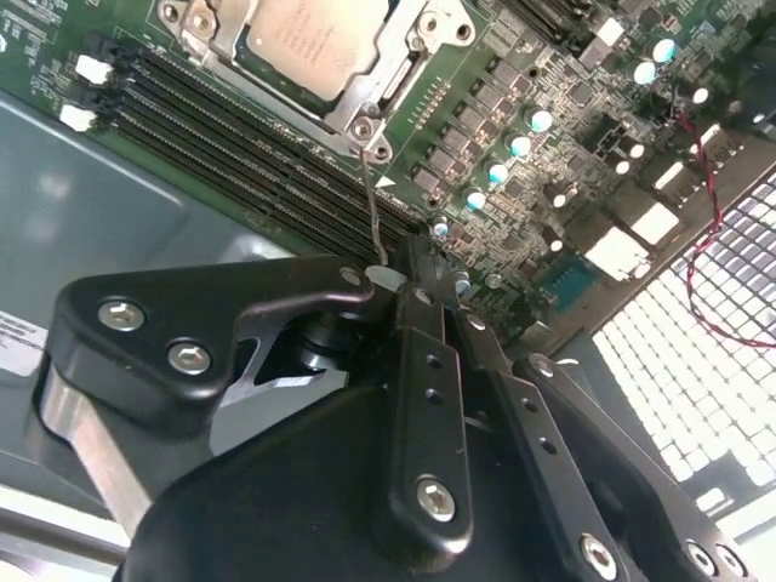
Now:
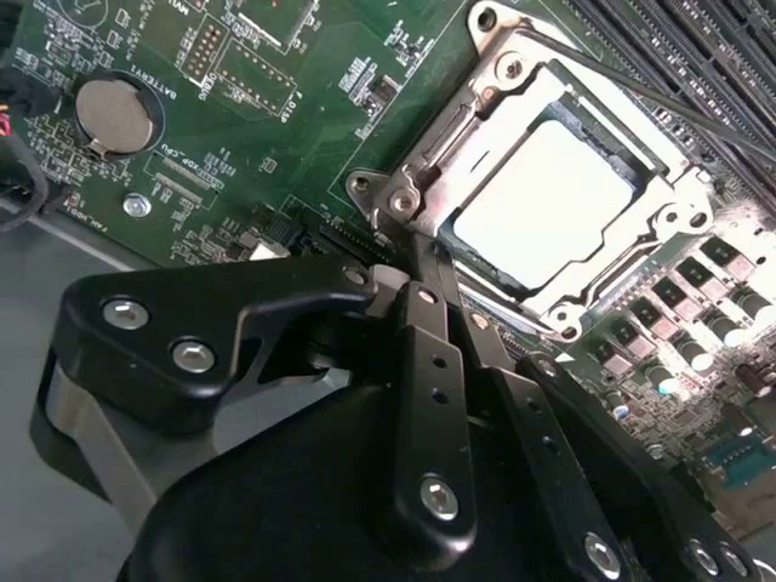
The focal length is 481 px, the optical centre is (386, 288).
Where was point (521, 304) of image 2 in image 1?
[326, 121]
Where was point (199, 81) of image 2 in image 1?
out of view
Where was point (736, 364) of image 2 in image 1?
[542, 184]
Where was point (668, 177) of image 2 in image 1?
out of view
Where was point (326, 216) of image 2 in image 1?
[150, 46]
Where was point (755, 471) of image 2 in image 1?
[580, 290]
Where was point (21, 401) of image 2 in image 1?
out of view
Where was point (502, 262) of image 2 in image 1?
[295, 75]
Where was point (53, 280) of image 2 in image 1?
out of view
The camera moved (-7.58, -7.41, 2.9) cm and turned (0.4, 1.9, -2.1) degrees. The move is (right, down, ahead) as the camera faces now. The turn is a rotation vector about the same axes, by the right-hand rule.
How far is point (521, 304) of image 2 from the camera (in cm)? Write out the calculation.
Match in image 1: (326, 121)
Lens distortion: small
Corrected for the turn = (326, 121) rotated by (-0.4, -1.9, 2.1) degrees = (316, 122)
Parallax in x = 316 - 521 = -205 px
Pixels from centre = 316 - 386 = -70 px
Depth = (focal length * move right - pixels from centre * move ahead) / parallax = (481 * (-7.58) - (-70) * 2.9) / (-205) = (-3645.98 - (-203)) / (-205) = -3442.98 / (-205) = 16.8 cm
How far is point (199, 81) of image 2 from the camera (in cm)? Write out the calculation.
Match in image 1: out of view, so can't triangulate
Estimated depth ~ 13.4 cm
